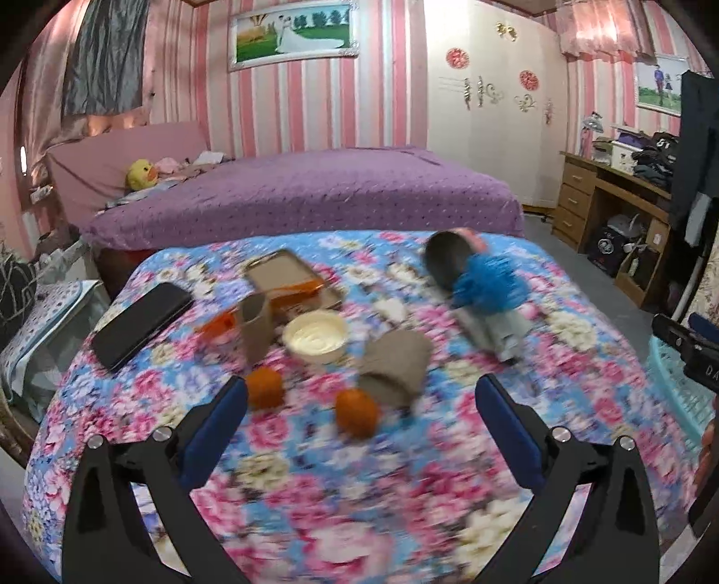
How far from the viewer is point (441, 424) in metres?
0.18

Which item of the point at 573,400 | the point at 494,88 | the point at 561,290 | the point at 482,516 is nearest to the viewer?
the point at 482,516

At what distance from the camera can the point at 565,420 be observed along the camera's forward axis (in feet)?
0.55

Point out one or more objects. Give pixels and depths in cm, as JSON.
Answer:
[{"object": "blue crumpled bag", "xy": [490, 283], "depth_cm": 23.0}, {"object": "white-lined paper cup", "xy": [316, 337], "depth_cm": 26.2}, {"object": "grey cloth", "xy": [503, 329], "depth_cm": 23.1}, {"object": "crumpled brown paper bag", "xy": [396, 364], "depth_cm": 19.3}, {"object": "purple bed", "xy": [315, 188], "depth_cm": 93.8}, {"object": "floral-covered table", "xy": [315, 494], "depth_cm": 14.3}]

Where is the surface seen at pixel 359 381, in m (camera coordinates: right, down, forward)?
(0.000, 0.065, 0.200)

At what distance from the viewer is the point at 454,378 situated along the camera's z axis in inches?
8.74

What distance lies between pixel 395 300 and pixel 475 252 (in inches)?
4.14

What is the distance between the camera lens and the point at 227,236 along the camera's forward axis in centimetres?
95.1

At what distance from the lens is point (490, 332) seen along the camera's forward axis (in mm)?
236

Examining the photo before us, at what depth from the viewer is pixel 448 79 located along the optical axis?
1704 millimetres

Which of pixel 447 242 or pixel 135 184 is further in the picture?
pixel 135 184

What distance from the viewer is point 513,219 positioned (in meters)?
0.97

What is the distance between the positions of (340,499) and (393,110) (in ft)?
9.94

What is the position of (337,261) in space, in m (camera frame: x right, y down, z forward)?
(-0.031, -0.046, 0.377)

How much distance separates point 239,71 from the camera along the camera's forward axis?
6.412 feet

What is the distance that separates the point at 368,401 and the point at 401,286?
6.88 inches

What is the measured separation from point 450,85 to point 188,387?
2.56m

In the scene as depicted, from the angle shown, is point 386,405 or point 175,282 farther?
point 175,282
